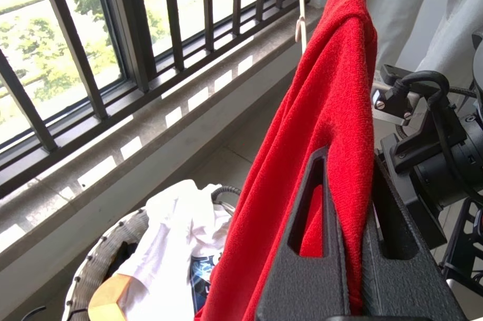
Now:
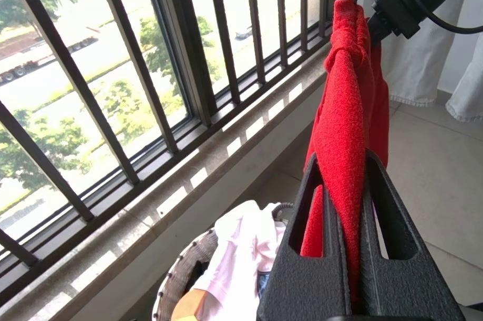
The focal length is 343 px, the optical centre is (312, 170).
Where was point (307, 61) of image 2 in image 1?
[260, 32]
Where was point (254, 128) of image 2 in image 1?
[197, 99]
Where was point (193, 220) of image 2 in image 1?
[119, 194]
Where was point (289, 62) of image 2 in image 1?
[242, 31]
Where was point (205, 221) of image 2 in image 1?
[133, 197]
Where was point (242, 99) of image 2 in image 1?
[186, 65]
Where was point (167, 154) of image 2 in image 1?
[94, 120]
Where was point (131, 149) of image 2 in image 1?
[48, 108]
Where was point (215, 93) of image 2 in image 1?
[155, 54]
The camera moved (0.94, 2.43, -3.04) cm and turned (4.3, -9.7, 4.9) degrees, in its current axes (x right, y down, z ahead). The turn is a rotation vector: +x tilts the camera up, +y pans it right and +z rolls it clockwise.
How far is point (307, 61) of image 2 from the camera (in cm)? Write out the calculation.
Match in image 1: (260, 32)
Lens distortion: small
Corrected for the turn = (260, 32) rotated by (-4.3, 9.7, -4.9) degrees = (309, 65)
Shift in y = 65 - 61 = 4 px, too small to triangulate
Depth by eye ≈ 136.9 cm
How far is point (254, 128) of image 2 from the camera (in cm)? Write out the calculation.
Match in image 1: (197, 99)
Lens distortion: small
Corrected for the turn = (197, 99) rotated by (-4.3, 9.7, -4.9) degrees = (255, 135)
Shift in y = 135 - 128 = 7 px, too small to triangulate
Depth by eye ≈ 110.5 cm
